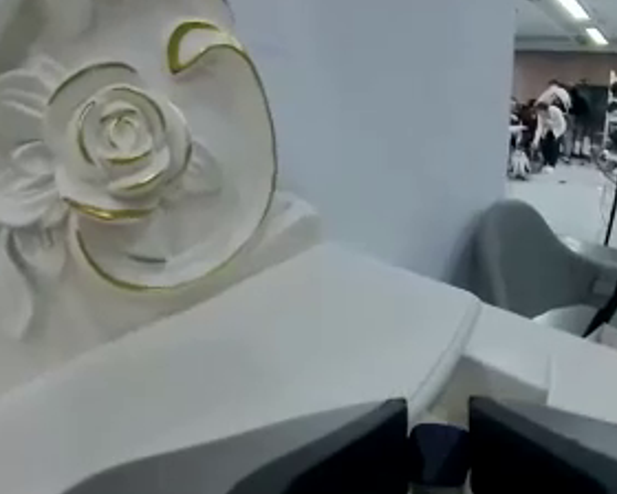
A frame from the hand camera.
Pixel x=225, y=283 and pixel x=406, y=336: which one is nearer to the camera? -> pixel x=406, y=336
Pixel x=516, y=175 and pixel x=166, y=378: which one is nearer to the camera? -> pixel x=166, y=378
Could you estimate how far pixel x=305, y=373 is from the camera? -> ~145 millimeters
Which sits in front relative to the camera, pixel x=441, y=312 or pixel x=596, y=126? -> pixel x=441, y=312
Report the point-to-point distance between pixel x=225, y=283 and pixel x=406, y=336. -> ~114 millimeters
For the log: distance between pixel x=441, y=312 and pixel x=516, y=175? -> ~3689 millimeters
